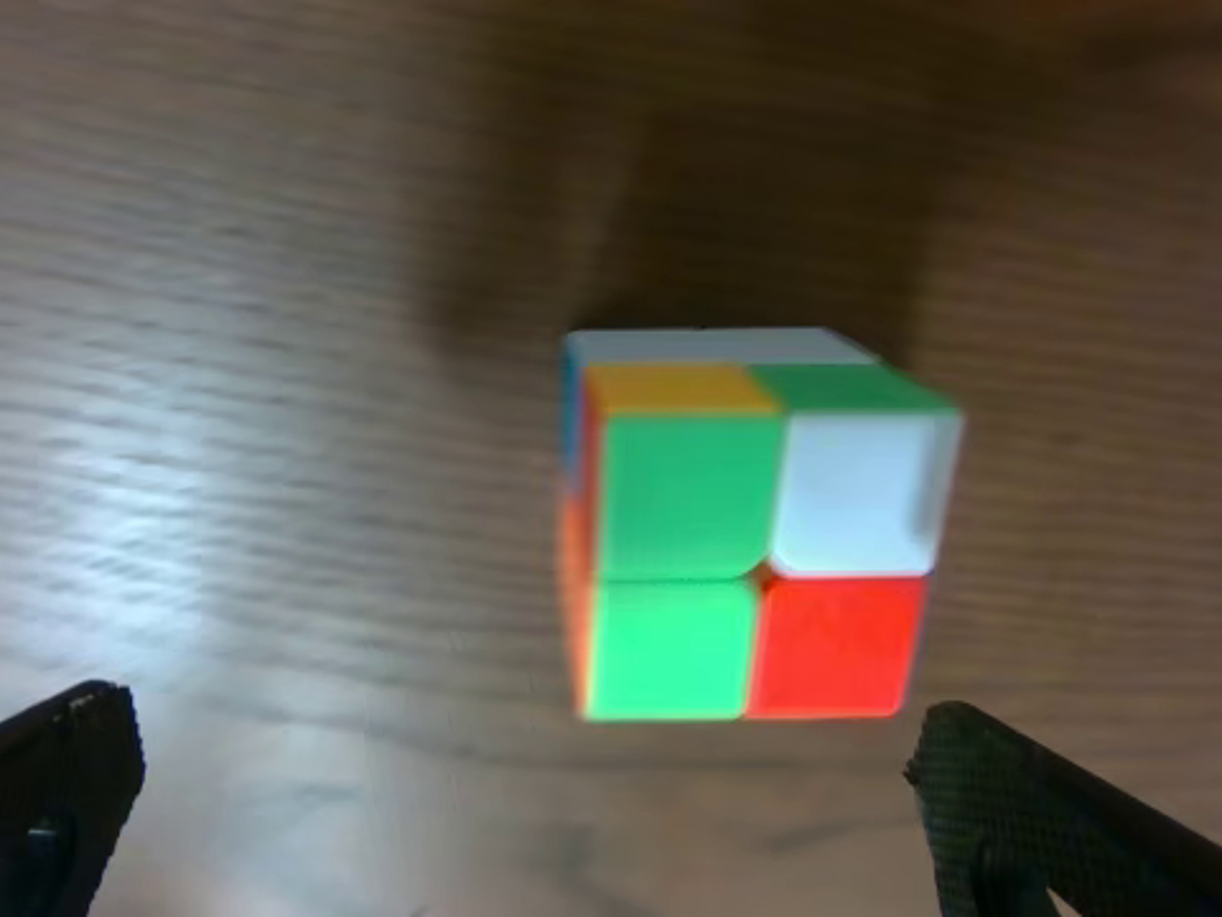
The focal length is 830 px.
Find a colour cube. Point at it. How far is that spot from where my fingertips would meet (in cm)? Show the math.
Where the fingertips would meet: at (517, 758), depth ≈ 9.5 cm
Colour cube: at (762, 457), depth ≈ 11.0 cm
Forward = object depth − fingertip depth = 11.0 − 9.5 = 1.5 cm
Right of the fingertips ≈ 3.2 cm
Down from the fingertips ≈ -3.5 cm
Distance = √(forward² + right² + down²) = √(1.5² + 3.2² + (-3.5)²) = 5.0 cm
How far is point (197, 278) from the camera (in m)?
0.149
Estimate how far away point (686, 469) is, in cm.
11.0
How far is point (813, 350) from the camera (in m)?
0.140
